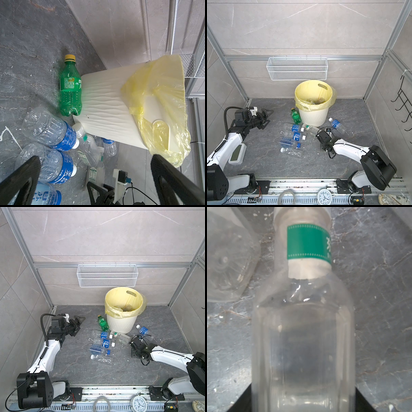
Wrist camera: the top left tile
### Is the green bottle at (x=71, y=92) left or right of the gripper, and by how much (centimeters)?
6.4 cm left

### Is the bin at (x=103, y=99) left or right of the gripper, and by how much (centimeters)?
2.2 cm right

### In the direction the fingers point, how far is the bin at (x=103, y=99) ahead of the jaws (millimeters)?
216 mm

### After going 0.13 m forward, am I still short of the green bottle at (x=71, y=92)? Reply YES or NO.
YES

